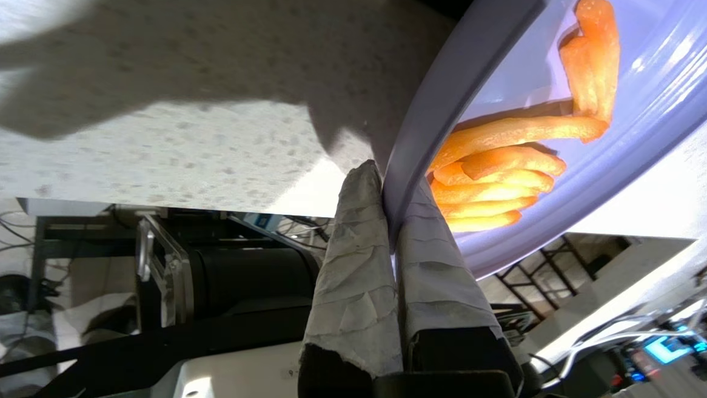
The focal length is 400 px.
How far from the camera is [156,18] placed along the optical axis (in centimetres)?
10.5

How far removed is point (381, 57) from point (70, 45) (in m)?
0.092

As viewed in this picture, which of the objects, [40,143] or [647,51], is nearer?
[40,143]

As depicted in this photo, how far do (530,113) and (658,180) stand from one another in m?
0.258

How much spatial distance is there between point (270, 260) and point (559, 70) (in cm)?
40.3

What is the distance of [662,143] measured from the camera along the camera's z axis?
0.199 meters

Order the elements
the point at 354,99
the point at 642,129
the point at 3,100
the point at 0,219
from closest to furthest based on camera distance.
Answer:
the point at 3,100
the point at 354,99
the point at 642,129
the point at 0,219

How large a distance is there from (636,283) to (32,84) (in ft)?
2.327

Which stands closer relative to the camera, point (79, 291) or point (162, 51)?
point (162, 51)

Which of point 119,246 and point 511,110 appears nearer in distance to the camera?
point 511,110

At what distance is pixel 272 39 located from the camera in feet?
0.395

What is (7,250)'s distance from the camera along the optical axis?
107.3cm

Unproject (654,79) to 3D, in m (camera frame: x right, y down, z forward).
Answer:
(0.138, -0.055, 0.182)

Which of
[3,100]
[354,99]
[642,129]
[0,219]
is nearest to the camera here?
[3,100]

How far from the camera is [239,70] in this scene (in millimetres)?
124

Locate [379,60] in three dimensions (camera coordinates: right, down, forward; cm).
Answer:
(0.9, -4.9, 13.9)

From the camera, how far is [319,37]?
125 millimetres

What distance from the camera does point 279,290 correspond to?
45.6 cm

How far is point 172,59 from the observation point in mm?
114

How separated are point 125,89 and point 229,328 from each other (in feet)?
0.980

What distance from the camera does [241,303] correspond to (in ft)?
1.390

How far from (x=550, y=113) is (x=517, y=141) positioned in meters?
0.019

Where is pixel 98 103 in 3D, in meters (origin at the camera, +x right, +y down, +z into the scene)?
(-0.075, -0.028, 0.116)
